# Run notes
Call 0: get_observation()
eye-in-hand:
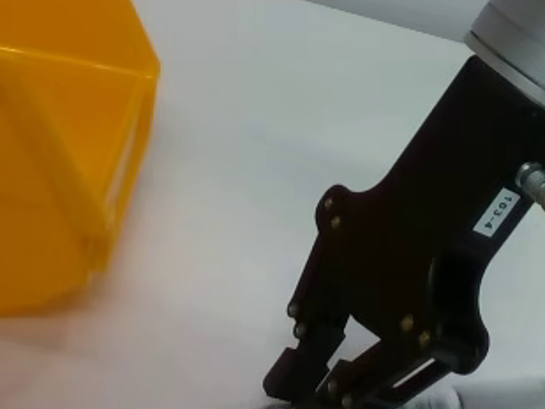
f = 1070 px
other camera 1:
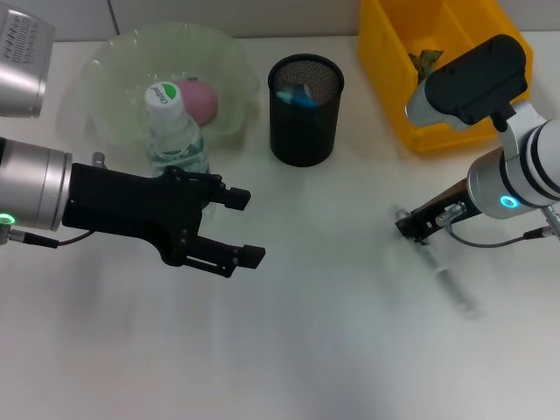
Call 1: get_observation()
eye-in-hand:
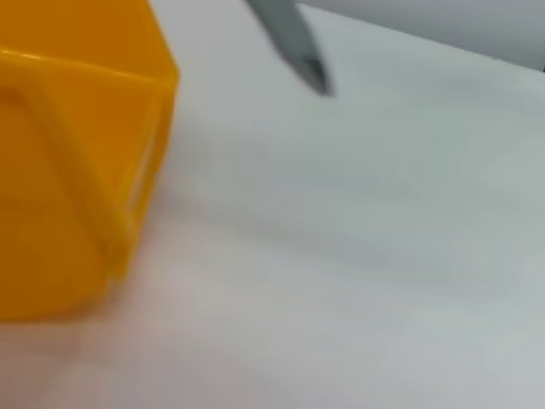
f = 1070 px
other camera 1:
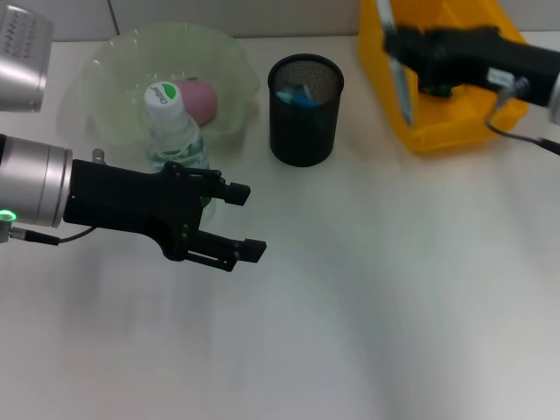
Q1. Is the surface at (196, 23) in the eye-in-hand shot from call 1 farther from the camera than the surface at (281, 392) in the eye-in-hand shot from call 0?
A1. Yes

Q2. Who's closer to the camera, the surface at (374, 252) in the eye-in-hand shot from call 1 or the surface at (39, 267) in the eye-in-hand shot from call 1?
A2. The surface at (39, 267) in the eye-in-hand shot from call 1

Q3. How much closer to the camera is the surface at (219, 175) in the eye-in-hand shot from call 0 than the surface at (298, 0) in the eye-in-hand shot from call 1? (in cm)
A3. 25.4 centimeters

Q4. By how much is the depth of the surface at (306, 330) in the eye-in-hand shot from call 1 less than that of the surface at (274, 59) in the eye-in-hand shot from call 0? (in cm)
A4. 22.6 centimeters

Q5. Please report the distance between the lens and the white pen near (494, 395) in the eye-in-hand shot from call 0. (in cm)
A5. 44.4 centimeters

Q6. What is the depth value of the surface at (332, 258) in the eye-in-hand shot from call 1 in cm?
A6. 51.6 centimeters

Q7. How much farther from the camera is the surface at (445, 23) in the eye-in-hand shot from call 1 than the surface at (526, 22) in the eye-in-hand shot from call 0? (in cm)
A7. 48.5 centimeters

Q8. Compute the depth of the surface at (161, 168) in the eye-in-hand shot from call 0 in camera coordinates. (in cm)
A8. 55.5 centimeters

